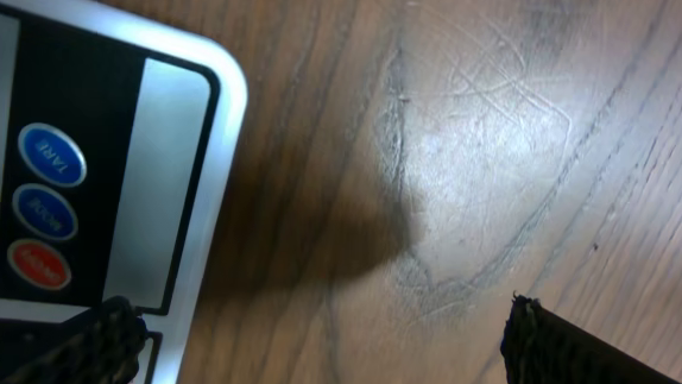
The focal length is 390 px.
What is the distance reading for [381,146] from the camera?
0.117 metres

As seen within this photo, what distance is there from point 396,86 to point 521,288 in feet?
0.287

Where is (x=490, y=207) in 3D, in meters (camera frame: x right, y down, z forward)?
(0.049, 0.005, 0.130)

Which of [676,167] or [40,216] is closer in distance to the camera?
[40,216]

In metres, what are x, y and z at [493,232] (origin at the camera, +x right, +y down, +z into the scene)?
(0.052, 0.014, 0.133)

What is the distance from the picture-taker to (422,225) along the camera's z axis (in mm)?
127

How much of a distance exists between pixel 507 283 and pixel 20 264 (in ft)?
0.482

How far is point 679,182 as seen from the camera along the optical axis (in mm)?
140

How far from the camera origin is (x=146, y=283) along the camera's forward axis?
10.0 centimetres

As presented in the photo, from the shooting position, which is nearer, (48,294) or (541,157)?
(48,294)

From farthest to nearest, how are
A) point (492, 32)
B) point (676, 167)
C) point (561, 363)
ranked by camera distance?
point (676, 167) → point (492, 32) → point (561, 363)

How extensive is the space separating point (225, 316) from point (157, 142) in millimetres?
63

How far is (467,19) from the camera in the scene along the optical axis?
110 millimetres

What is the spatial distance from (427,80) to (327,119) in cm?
3.1

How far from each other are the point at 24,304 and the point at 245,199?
0.199 feet

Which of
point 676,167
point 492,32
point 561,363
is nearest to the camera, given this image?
point 561,363

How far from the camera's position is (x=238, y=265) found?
0.120 m

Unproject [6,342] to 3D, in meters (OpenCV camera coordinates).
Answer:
(-0.085, 0.038, 0.095)

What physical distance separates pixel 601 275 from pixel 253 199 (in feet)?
0.430

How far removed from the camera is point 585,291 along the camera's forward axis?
0.148 metres

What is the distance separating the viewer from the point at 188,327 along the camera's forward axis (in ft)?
0.359

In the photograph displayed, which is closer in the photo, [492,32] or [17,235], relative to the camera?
[17,235]

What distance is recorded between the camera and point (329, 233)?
0.122 metres
